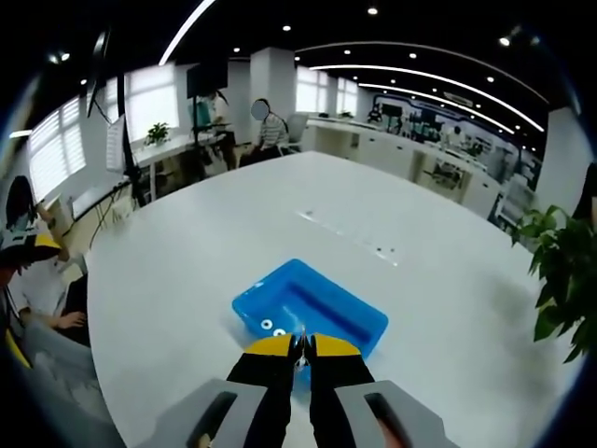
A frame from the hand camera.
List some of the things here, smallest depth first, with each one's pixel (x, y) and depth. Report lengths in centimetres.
1. blue plastic tray: [295, 295], 29.9 cm
2. white desk: [145, 156], 141.5 cm
3. green potted plant: [158, 133], 188.4 cm
4. white desk: [398, 156], 201.8 cm
5. white cabinet: [389, 155], 209.8 cm
6. black monitor: [427, 116], 335.5 cm
7. black monitor: [390, 110], 375.6 cm

